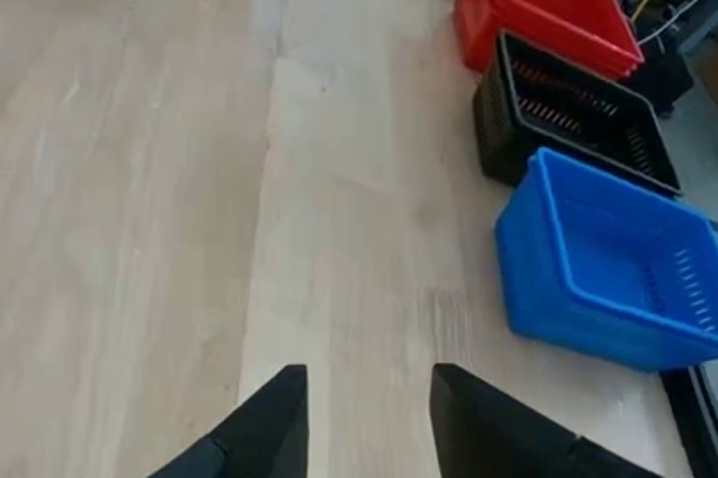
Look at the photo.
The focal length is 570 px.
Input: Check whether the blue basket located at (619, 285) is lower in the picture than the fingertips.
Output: No.
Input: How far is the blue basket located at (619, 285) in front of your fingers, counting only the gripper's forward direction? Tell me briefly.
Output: Looks like 293 millimetres.
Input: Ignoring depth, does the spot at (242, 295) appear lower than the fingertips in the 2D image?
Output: No.
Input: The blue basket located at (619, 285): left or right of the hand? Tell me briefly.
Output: Should be right.
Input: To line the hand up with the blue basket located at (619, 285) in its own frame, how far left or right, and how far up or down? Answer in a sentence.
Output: You'd move 209 millimetres to the right and 88 millimetres down.
